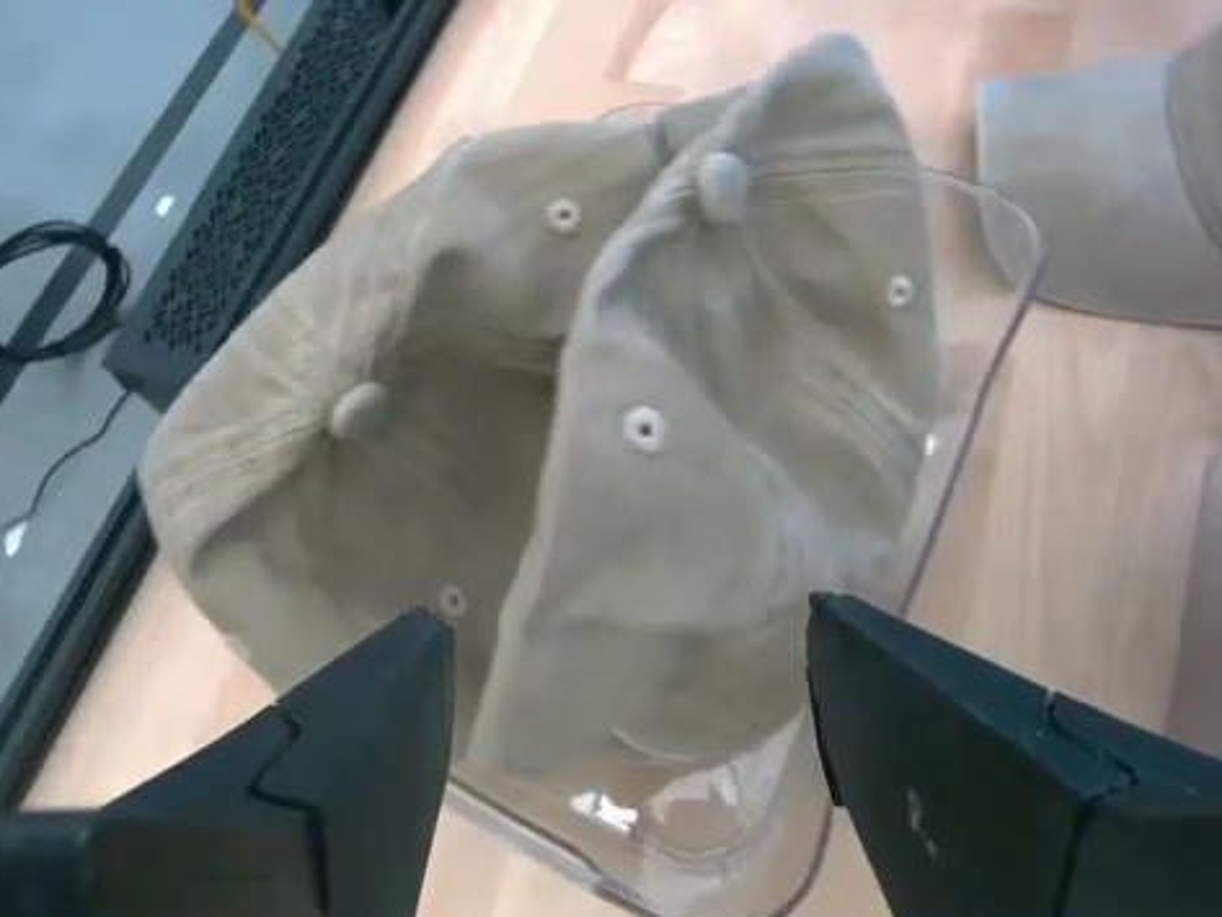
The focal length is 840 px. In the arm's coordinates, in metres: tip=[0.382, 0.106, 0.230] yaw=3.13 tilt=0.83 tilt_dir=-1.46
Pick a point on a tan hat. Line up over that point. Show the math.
Tan hat: at (1179, 164)
Where the gripper would land: (659, 804)
Offset right in the image ≈ 0.229 m
Offset up in the image ≈ 0.239 m
Image right, in the arm's axes = (cos(yaw), sin(yaw)) = (cos(3.13), sin(3.13)) = (-1.000, 0.012)
Image up, in the arm's axes = (-sin(yaw), cos(yaw)) = (-0.012, -1.000)
Move = offset right * image right + offset up * image up = 0.229 * (-1.000, 0.012) + 0.239 * (-0.012, -1.000) = (-0.232, -0.236) m
New position = tip + move = (0.382, 0.106) + (-0.232, -0.236) = (0.150, -0.130) m
Distance to move = sqrt((-0.232)^2 + (-0.236)^2) = 0.331 m
Lined up before moving (within 0.02 m)? 0.331 >= 0.02, so no
